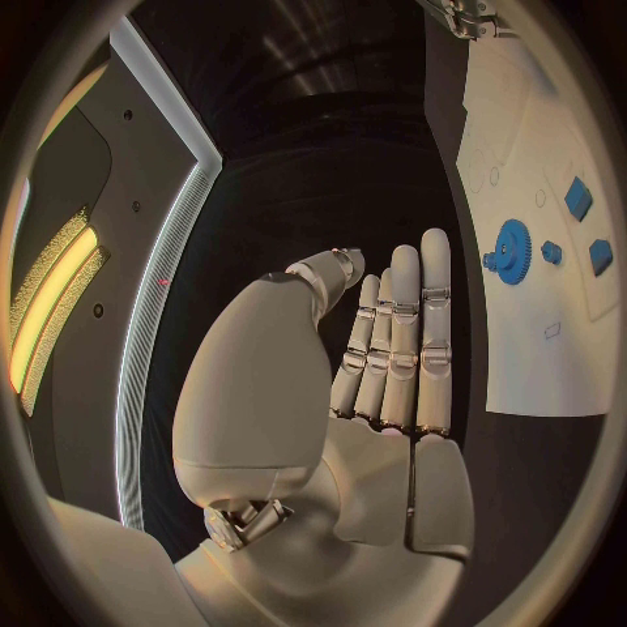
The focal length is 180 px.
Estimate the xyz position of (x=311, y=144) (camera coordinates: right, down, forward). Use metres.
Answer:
(-0.031, -0.909, 0.990)

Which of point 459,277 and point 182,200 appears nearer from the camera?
point 459,277

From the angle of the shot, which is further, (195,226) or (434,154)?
(195,226)

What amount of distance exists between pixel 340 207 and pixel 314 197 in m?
0.16

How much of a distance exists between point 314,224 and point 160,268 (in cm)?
111.5

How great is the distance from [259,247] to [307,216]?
281 millimetres

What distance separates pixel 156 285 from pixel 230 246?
64.7 cm

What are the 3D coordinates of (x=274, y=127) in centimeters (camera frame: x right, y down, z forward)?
(-32.0, -116.7, 108.1)

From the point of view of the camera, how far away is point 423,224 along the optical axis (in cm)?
67.9

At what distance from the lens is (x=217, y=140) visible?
1122 millimetres

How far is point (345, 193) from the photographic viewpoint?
0.82 m

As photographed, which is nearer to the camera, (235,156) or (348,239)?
(348,239)

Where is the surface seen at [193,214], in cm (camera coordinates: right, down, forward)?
(-96.6, -63.2, 113.9)

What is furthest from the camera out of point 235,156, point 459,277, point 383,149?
point 235,156

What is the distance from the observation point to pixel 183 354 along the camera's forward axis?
34.38 inches

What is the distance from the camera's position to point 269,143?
1.12 m

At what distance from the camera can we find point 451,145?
10.99 inches

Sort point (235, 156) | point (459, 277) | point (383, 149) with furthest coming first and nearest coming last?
point (235, 156), point (383, 149), point (459, 277)

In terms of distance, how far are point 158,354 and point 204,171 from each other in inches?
48.02

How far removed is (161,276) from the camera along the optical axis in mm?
982

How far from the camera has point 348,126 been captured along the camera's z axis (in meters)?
0.95

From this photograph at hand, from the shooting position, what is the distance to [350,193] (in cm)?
81.5

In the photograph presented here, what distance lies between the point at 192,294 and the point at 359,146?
1248 millimetres
